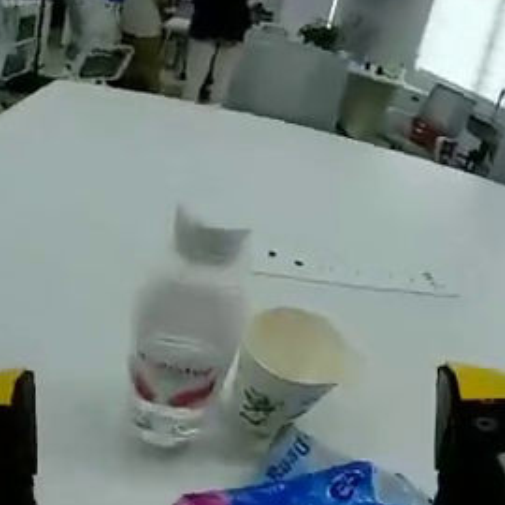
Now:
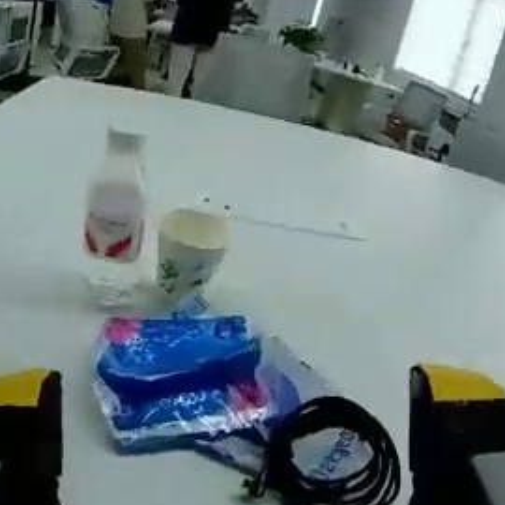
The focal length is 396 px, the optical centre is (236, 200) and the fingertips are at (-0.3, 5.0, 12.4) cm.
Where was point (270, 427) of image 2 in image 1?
out of view
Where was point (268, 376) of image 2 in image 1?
out of view
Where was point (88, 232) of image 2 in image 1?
[140, 377]
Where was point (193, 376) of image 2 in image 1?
out of view
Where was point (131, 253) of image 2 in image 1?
[210, 399]
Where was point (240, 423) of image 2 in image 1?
out of view
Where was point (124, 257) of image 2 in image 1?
[198, 405]
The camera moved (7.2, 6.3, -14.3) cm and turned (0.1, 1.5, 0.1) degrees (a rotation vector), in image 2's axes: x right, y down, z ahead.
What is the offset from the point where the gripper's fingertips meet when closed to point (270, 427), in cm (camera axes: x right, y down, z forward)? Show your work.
Match in image 1: out of view, so can't triangulate
Estimated depth ~ 27.0 cm
Right of the camera ~ 2.6 cm
Down from the camera ~ 17.6 cm
From the fingertips = (right, down, depth) - fingertips = (2.6, 17.6, 27.0) - (-0.3, 5.0, 12.4) = (2.9, 12.6, 14.6) cm
Would the fingertips close on that exact spot? no
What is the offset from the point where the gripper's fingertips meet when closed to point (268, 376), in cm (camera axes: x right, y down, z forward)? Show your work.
Match in image 1: out of view, so can't triangulate
Estimated depth ~ 30.7 cm
Right of the camera ~ 2.7 cm
Down from the camera ~ 14.7 cm
From the fingertips = (right, down, depth) - fingertips = (2.7, 14.7, 30.7) - (-0.3, 5.0, 12.4) = (3.0, 9.7, 18.3) cm
Would the fingertips close on that exact spot? no
